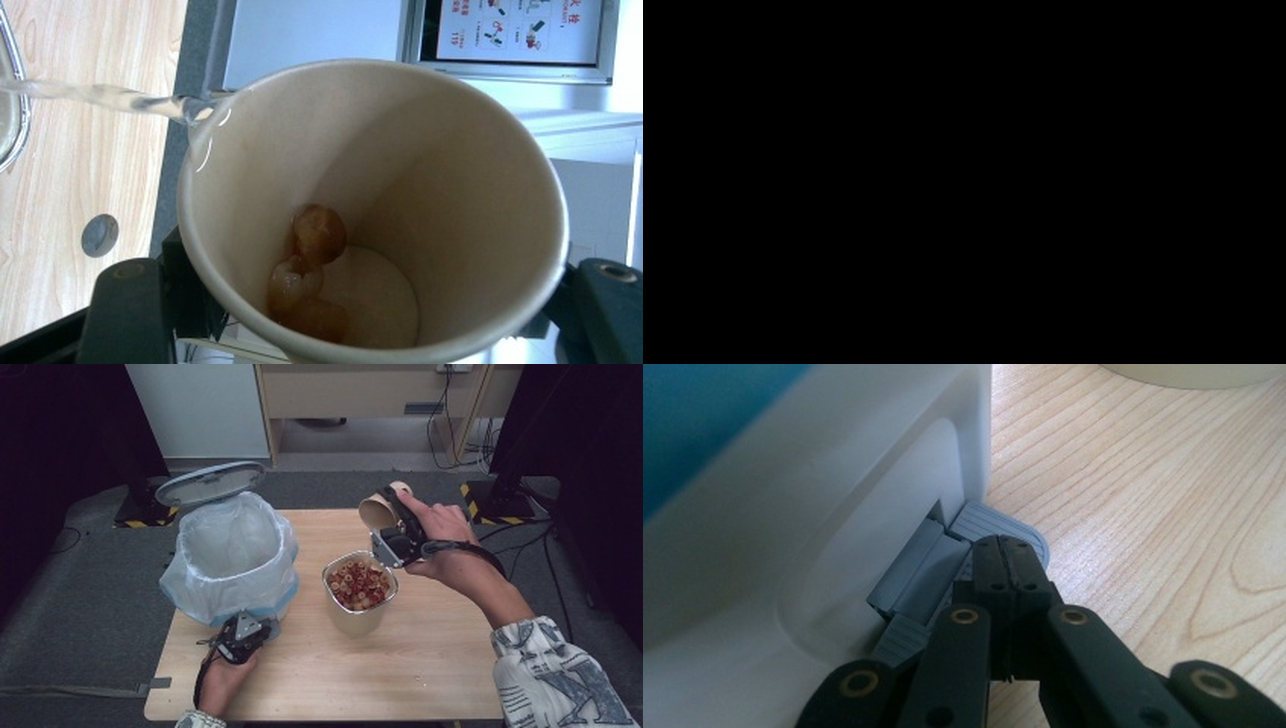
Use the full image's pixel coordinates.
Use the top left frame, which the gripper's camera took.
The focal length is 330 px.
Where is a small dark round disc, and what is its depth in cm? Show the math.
Location: (99, 234)
Opposite edges: (82, 236), (117, 236)
Apparent size = 117 − 82 = 35 px
Actual size ≈ 4.0 cm
Distance from the camera = focal length × actual size ÷ apparent size = 330 × 4.0 ÷ 35 = 37.7 cm
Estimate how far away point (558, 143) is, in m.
1.499
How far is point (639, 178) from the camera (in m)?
1.463
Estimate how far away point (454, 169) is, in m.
0.106
